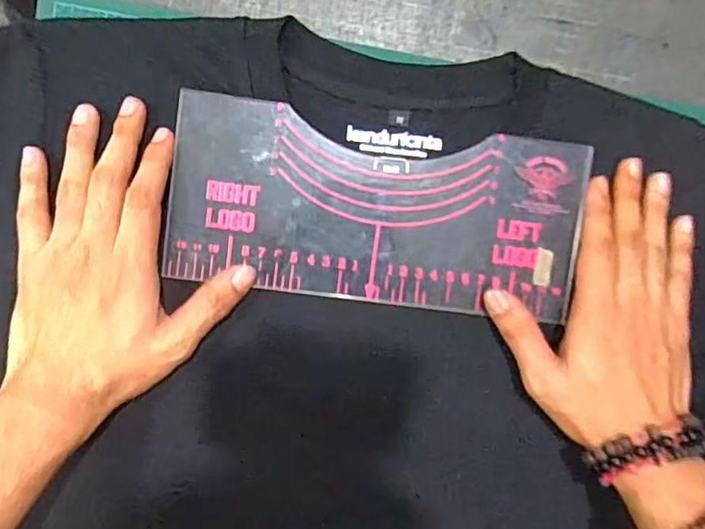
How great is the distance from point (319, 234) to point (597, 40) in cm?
22.1

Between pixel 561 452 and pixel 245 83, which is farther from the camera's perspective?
pixel 561 452

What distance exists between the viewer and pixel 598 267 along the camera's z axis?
13.45 inches

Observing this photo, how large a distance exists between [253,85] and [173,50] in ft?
0.167

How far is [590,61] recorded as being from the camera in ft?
1.198

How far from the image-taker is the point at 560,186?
358 millimetres

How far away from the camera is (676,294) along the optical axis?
1.155 feet

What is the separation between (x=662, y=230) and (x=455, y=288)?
13.6cm

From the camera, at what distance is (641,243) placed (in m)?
0.348

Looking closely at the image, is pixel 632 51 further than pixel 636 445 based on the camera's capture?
Yes

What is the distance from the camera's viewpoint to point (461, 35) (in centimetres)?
35.8

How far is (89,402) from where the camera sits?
31.2 centimetres

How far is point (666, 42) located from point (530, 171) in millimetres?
127

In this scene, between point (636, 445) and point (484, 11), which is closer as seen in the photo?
point (636, 445)

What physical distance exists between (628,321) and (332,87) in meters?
0.231

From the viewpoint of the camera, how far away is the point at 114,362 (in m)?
0.313

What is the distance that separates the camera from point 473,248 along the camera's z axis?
14.11 inches

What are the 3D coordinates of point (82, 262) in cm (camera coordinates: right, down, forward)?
(-15.1, -0.1, 31.5)

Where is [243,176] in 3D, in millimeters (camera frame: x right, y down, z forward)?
(-67, -54, 347)

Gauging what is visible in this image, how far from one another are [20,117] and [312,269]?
0.195 metres

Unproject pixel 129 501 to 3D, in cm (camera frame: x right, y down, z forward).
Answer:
(-14.4, 15.3, 36.5)
